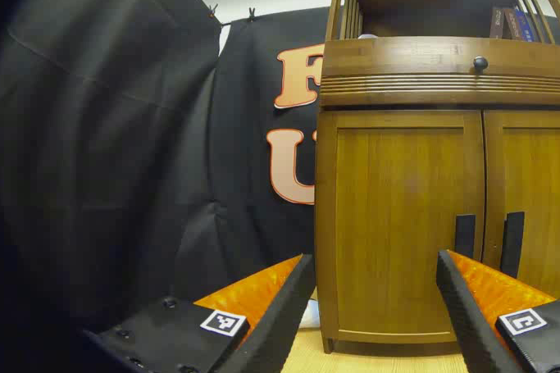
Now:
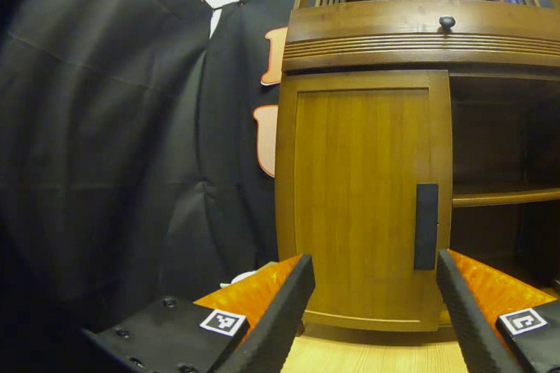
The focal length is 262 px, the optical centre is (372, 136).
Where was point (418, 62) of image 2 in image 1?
[453, 102]
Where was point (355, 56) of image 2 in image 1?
[394, 95]
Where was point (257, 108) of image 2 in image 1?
[271, 131]
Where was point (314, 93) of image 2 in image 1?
[354, 129]
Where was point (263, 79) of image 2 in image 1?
[277, 102]
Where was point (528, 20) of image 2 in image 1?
[548, 60]
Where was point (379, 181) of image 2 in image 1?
[418, 214]
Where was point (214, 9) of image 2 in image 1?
[223, 25]
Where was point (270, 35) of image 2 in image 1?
[282, 56]
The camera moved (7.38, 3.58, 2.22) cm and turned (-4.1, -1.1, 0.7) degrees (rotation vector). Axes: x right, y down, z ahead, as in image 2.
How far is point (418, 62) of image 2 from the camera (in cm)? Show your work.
In image 1: (453, 102)
Lens distortion: too large to triangulate
Depth by eye ≈ 39.8 cm
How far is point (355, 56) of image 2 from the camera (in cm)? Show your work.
In image 1: (394, 95)
Lens distortion: too large to triangulate
Depth by eye ≈ 41.1 cm
